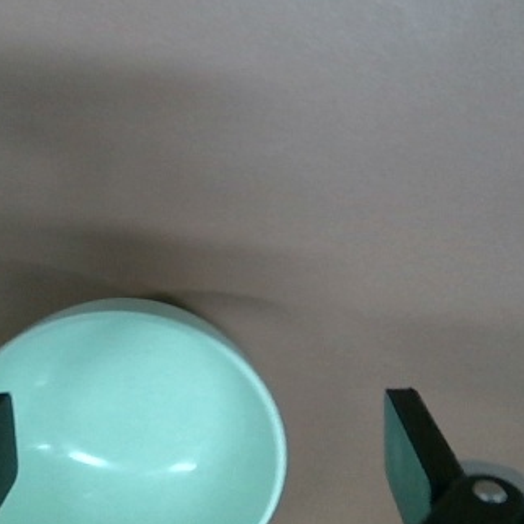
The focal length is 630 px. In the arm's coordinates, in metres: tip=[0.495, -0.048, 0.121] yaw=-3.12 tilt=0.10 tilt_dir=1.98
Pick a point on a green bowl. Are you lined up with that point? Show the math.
Green bowl: pixel (150, 436)
Where the gripper would land: (205, 248)
Error right in the image ≈ -0.028 m
Error up in the image ≈ -0.087 m
Image right, in the arm's axes = (cos(yaw), sin(yaw)) = (cos(-3.12), sin(-3.12)) = (-1.000, -0.022)
Image up, in the arm's axes = (-sin(yaw), cos(yaw)) = (0.022, -1.000)
Move = error right × image right + error up × image up = -0.028 × (-1.000, -0.022) + (-0.087) × (0.022, -1.000) = (0.026, 0.088) m
New position = tip + move = (0.495, -0.048) + (0.026, 0.088) = (0.521, 0.040) m
Distance to move = √(0.026² + 0.088²) = 0.092 m
Lined up (within 0.02 m)? 0.092 ≥ 0.02, so no
